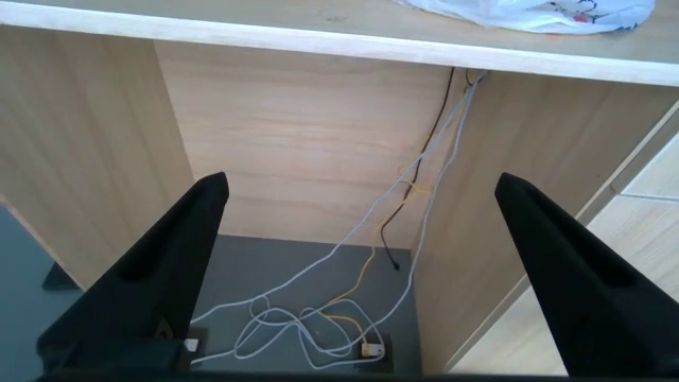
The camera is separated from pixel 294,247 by 132 centimetres.
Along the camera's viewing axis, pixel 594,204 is 47 centimetres out.
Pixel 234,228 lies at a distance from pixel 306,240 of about 26 centimetres.
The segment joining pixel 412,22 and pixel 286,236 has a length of 110 centimetres.
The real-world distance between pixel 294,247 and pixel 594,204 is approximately 99 centimetres.
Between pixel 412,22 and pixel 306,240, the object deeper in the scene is pixel 306,240.
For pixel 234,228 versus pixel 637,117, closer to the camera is pixel 637,117.
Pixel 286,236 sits 132 centimetres from the camera.
